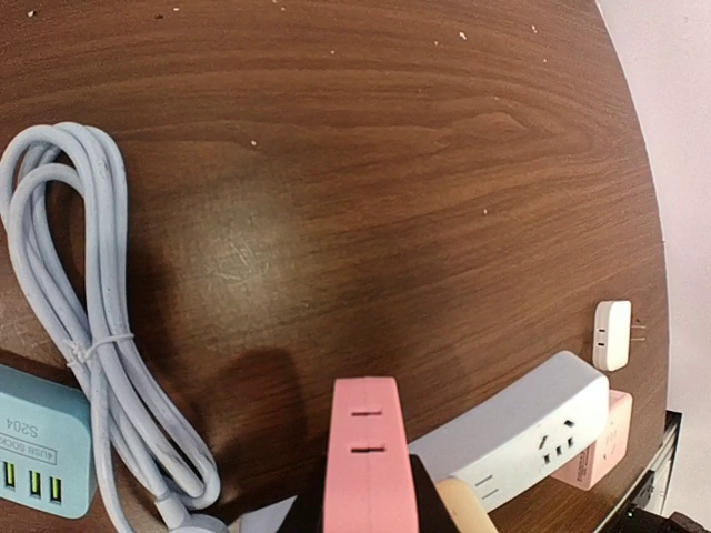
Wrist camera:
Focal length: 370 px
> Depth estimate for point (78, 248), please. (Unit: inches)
5.2 in
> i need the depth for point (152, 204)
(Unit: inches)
5.8 in
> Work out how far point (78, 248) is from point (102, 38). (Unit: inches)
4.2 in
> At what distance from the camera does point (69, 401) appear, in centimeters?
11.4 cm
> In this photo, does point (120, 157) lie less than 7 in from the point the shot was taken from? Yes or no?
yes
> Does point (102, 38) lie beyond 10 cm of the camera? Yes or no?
yes
